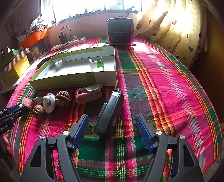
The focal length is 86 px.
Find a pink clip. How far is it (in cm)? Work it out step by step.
Location: (88, 94)
Edges: (75, 97), (100, 91)
Span in pixels = sqrt((100 - 75)**2 + (97 - 91)**2) = 26 px
Actual span ~ 4.4 cm
Distance = focal length * actual span / span in pixels = 86 * 4.4 / 26 = 14.6 cm
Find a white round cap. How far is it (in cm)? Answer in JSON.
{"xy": [59, 63], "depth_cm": 23.5}
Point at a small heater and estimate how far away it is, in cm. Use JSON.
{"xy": [120, 32], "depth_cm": 28.1}
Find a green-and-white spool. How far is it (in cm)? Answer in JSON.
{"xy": [96, 64], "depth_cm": 19.8}
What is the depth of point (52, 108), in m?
0.13
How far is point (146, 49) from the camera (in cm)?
31.4
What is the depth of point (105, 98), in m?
0.15
